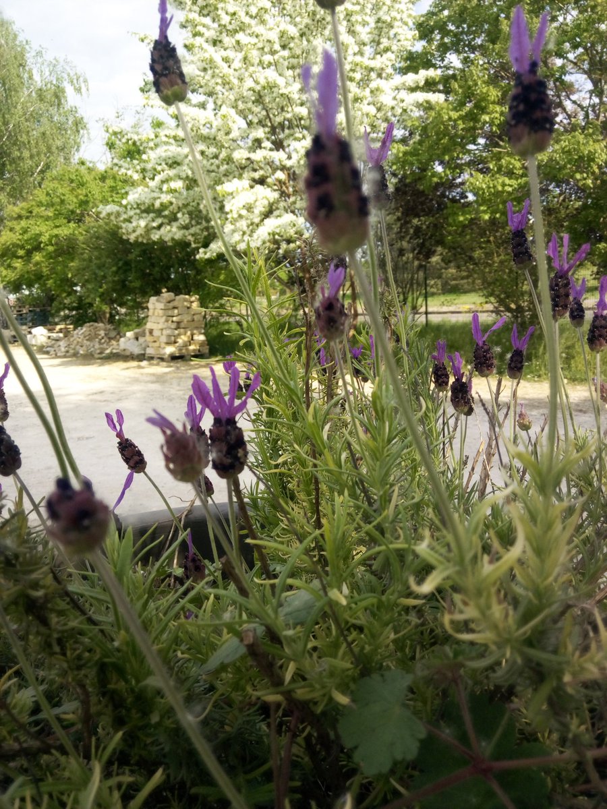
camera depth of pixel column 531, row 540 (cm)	23.9
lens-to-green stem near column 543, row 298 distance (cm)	23.6
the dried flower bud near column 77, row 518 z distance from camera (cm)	20.7
